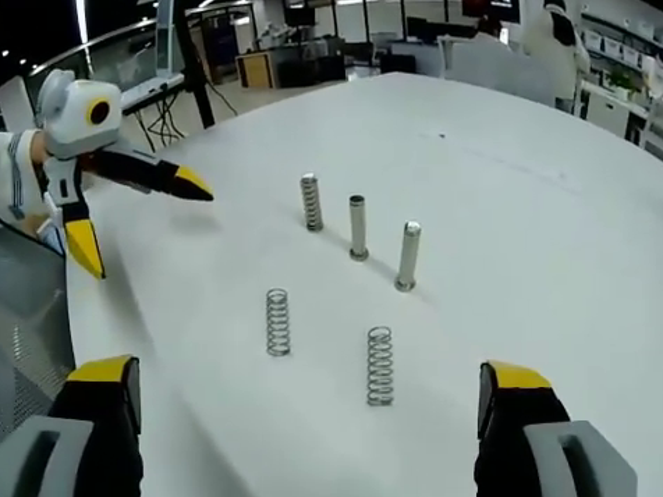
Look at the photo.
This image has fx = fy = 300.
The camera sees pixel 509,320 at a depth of 194 mm.
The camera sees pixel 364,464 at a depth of 134 mm.
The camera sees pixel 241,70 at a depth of 4358 mm.
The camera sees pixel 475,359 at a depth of 176 mm.
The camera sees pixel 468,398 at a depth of 156 mm.
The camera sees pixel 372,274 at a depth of 244 mm.
